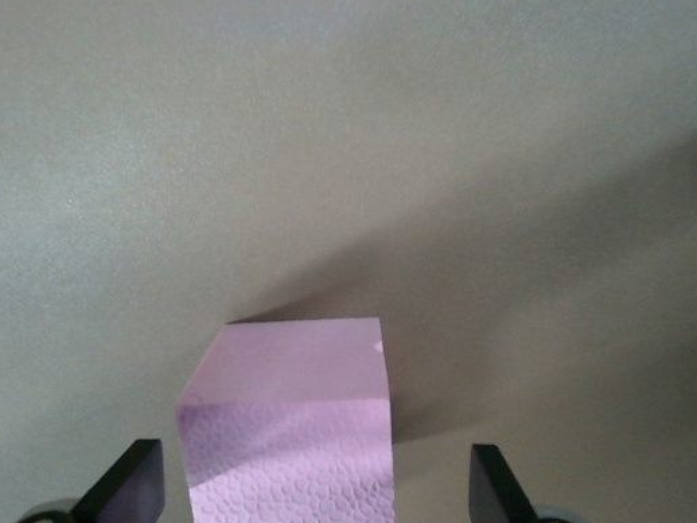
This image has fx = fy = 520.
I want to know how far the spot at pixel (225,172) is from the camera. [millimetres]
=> About 183 mm
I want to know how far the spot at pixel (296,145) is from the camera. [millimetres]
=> About 180 mm
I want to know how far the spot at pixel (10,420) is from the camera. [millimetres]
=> About 213 mm
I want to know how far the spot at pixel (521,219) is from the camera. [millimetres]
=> About 185 mm
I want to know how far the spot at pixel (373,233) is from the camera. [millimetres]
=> About 188 mm
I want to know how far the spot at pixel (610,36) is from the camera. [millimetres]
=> About 168 mm
